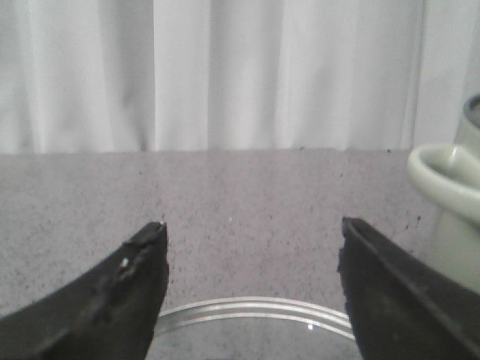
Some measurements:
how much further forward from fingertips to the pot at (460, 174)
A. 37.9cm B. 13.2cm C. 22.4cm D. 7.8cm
D
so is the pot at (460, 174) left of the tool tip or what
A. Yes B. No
B
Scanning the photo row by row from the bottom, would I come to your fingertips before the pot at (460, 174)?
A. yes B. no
A
